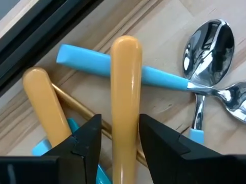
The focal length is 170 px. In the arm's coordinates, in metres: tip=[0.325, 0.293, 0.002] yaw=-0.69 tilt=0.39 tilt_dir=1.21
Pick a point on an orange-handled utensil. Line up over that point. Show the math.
Orange-handled utensil: at (124, 92)
Going straight down, the gripper lands at: (122, 122)
Offset right in the image ≈ 0.003 m
Offset up in the image ≈ 0.019 m
Image right, in the arm's axes = (cos(yaw), sin(yaw)) = (cos(-0.69), sin(-0.69)) = (0.771, -0.637)
Image up, in the arm's axes = (-sin(yaw), cos(yaw)) = (0.637, 0.771)
Move = offset right × image right + offset up × image up = 0.003 × (0.771, -0.637) + 0.019 × (0.637, 0.771) = (0.014, 0.013) m
New position = tip + move = (0.325, 0.293) + (0.014, 0.013) = (0.339, 0.306) m
Distance to move = √(0.014² + 0.013²) = 0.019 m
Already lined up (within 0.02 m)? 0.019 < 0.02, so yes
